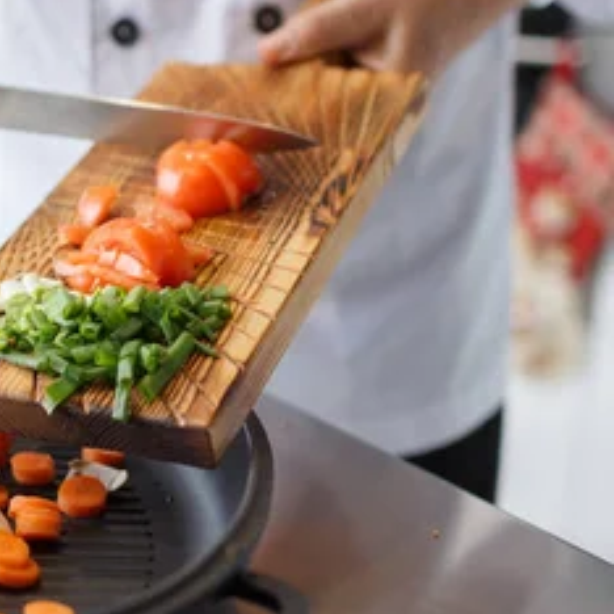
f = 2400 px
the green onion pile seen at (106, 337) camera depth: 111 cm.
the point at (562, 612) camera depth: 113 cm.
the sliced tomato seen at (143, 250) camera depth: 116 cm.
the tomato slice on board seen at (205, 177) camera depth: 123 cm.
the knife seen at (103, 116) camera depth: 129 cm.
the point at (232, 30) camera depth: 152 cm.
